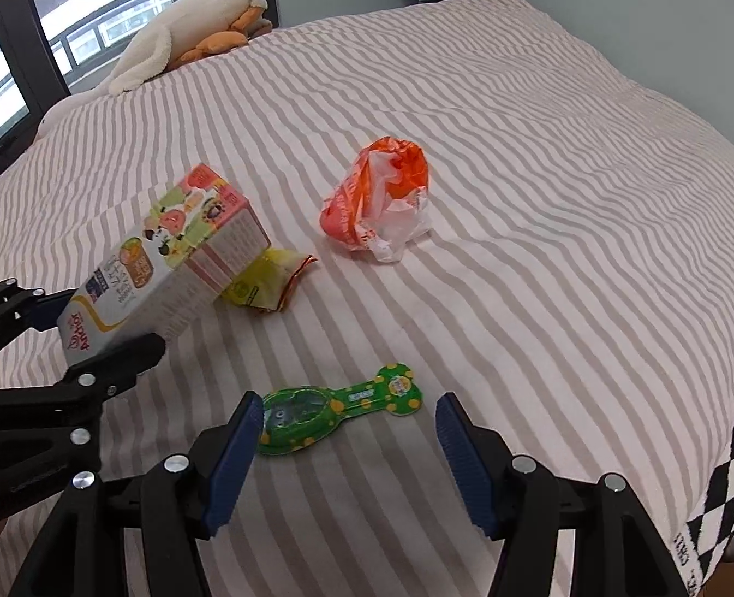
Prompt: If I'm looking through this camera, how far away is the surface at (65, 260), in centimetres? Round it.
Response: Maybe 27 centimeters.

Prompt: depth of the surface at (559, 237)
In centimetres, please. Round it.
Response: Close to 24 centimeters.

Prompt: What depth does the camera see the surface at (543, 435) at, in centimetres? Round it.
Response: Estimated at 15 centimeters.

